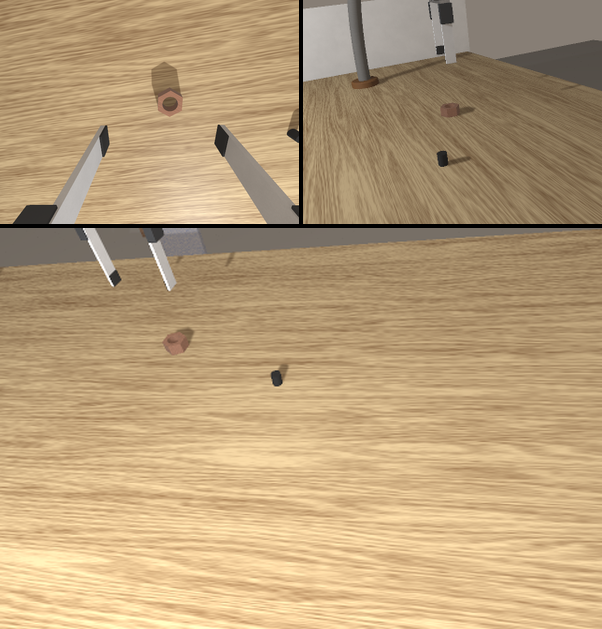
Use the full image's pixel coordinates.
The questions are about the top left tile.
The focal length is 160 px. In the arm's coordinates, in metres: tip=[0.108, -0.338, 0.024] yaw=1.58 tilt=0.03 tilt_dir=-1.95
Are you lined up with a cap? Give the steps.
Cap: at (293, 135)
Where the gripper would land: (159, 99)
Gap right in the image: about 0.232 m
Gap up in the image: about -0.066 m
Image right, in the arm's axes = (cos(yaw), sin(yaw)) = (cos(1.58), sin(1.58)) = (-0.009, 1.000)
Image up, in the arm's axes = (-sin(yaw), cos(yaw)) = (-1.000, -0.009)
Move = gap right * image right + gap up * image up = 0.232 * (-0.009, 1.000) + (-0.066) * (-1.000, -0.009) = (0.064, 0.233) m
Target = tip + move = (0.108, -0.338) + (0.064, 0.233) = (0.172, -0.105) m
Distance to move = sqrt(0.064^2 + 0.233^2) = 0.242 m
Lined up (within 0.02 m)? 0.242 >= 0.02, so no
